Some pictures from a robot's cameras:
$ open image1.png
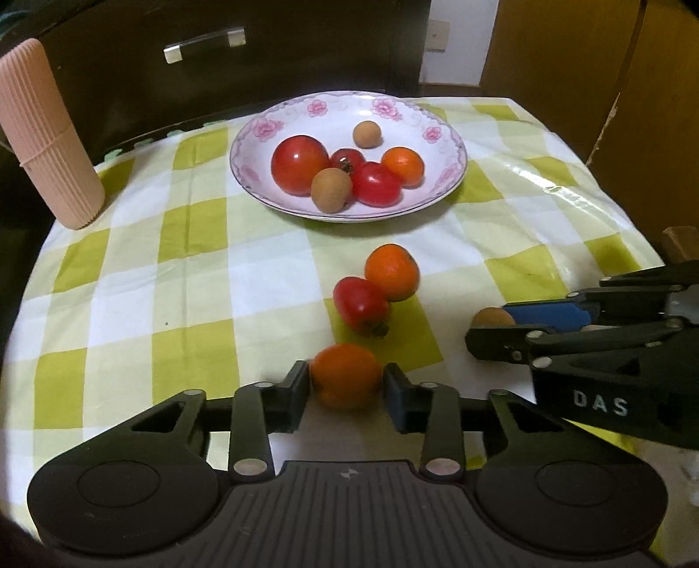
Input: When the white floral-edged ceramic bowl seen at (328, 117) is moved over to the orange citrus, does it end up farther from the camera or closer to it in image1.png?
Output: closer
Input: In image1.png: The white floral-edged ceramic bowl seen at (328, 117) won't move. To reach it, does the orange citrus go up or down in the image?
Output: up
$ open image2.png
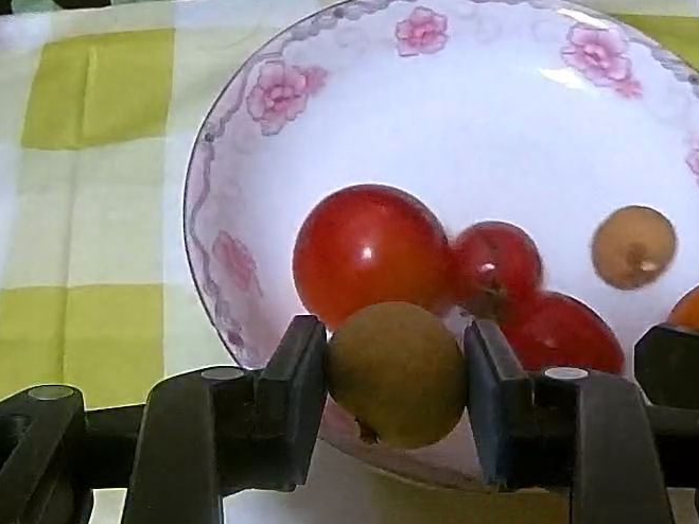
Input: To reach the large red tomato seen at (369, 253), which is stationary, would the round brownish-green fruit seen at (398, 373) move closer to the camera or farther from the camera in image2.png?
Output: farther
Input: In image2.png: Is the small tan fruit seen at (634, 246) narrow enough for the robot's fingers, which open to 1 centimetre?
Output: no
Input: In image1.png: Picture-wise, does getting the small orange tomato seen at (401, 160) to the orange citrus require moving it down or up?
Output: down
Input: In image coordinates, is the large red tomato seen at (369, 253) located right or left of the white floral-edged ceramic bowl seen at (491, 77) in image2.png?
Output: left
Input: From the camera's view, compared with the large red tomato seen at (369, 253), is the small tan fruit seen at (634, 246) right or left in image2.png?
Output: right
